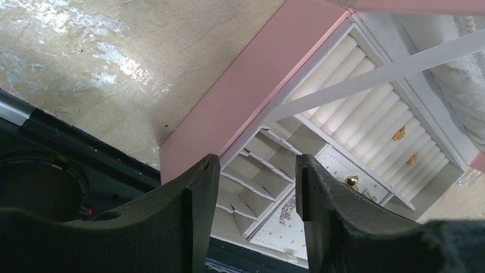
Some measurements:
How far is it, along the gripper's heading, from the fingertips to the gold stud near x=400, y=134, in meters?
0.073

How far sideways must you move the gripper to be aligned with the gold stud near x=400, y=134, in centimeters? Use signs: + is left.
-11.2

